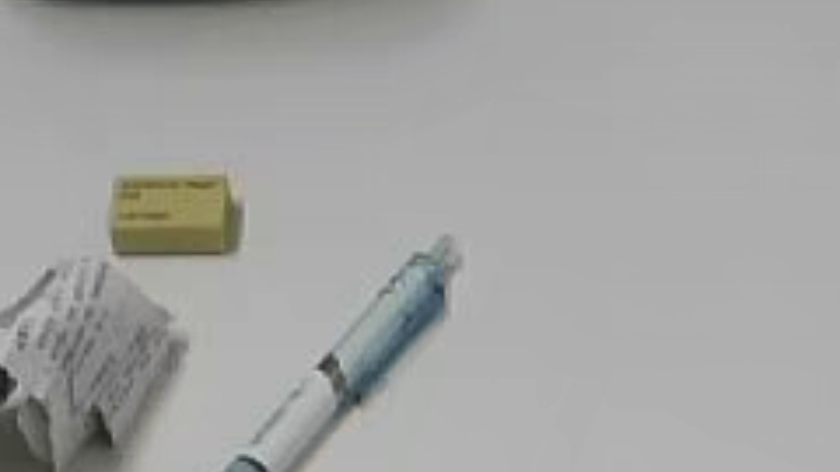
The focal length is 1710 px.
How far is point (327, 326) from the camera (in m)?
0.45
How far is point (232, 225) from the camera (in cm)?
47.7
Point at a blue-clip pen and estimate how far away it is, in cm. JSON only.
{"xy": [414, 298], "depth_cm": 44.7}
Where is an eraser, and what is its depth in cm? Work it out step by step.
Position in the image: (166, 215)
Endpoints: (113, 215), (239, 215)
Size in the image = 239 - 113 = 126 px
True size ~ 3.4 cm
Depth = focal length * true size / size in the image = 1710 * 3.4 / 126 = 46.1 cm
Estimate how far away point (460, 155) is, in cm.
49.0
